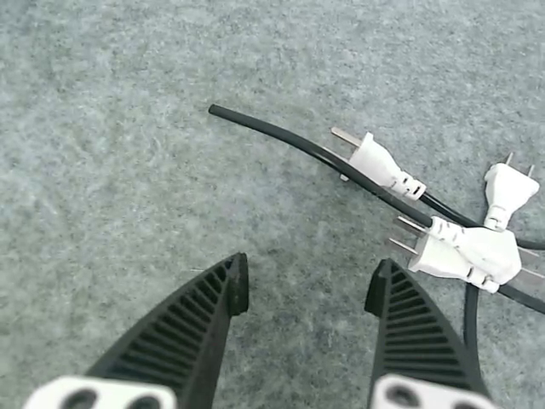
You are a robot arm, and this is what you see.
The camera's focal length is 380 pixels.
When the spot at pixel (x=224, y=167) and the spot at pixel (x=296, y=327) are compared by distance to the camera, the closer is the spot at pixel (x=296, y=327).
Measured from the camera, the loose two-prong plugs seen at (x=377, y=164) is 18.1 cm away.
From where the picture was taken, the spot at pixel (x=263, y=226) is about 17.6 cm away.
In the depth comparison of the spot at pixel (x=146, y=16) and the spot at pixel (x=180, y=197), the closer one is the spot at pixel (x=180, y=197).
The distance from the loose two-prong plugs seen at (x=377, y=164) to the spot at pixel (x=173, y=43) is 13.1 cm.
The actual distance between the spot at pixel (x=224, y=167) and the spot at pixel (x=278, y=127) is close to 3.6 cm.
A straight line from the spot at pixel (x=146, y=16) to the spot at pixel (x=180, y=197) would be 11.7 cm long.
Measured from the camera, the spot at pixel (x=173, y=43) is 21.5 cm away.
